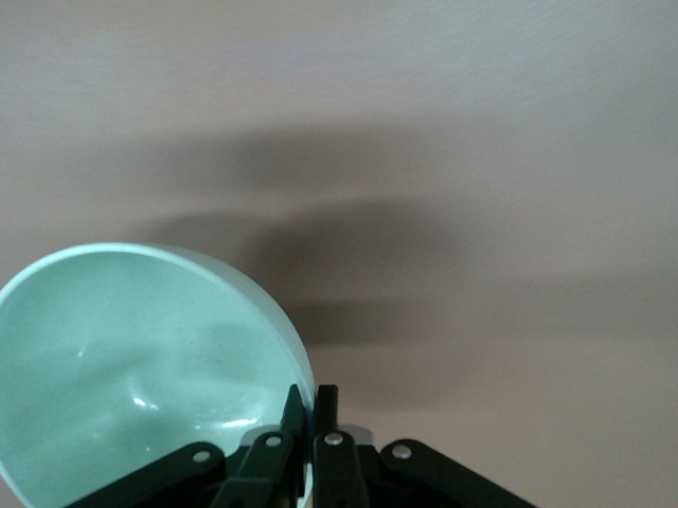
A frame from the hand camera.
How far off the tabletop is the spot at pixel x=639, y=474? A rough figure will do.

0.00 metres.

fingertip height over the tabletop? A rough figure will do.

0.08 metres.

